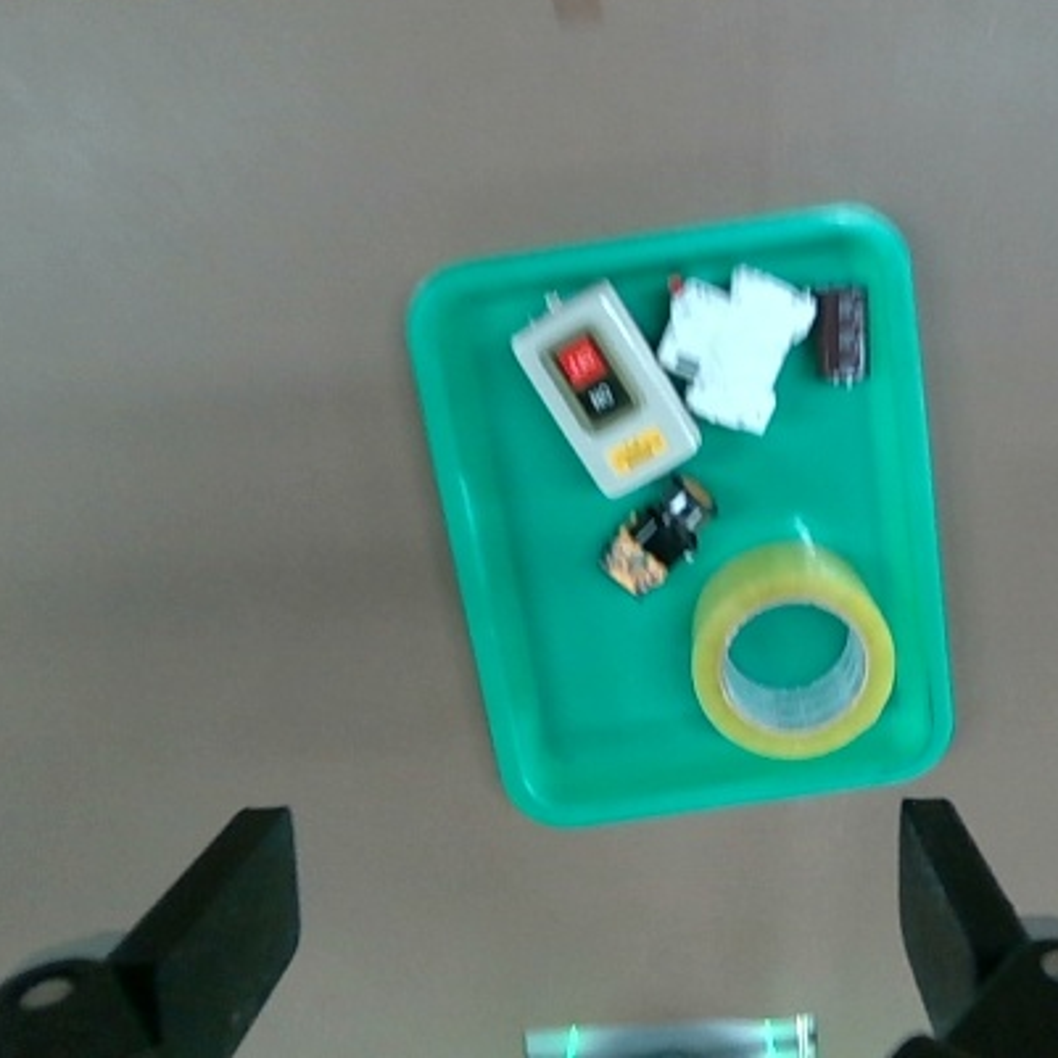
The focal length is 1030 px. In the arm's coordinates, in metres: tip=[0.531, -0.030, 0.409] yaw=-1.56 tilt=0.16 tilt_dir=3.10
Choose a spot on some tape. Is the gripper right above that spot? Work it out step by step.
Tape: at (779, 721)
Going straight down, the gripper lands at: (652, 380)
Error right in the picture ~ 0.067 m
Error up in the picture ~ -0.199 m
Picture right, in the arm's axes = (cos(yaw), sin(yaw)) = (cos(-1.56), sin(-1.56)) = (0.011, -1.000)
Picture up, in the arm's axes = (-sin(yaw), cos(yaw)) = (1.000, 0.011)
Move = error right * picture right + error up * picture up = 0.067 * (0.011, -1.000) + (-0.199) * (1.000, 0.011) = (-0.198, -0.069) m
Goal = tip + move = (0.531, -0.030) + (-0.198, -0.069) = (0.333, -0.099) m
Length of the move = sqrt((-0.198)**2 + (-0.069)**2) = 0.210 m
Lined up (within 0.02 m)? 0.210 >= 0.02, so no
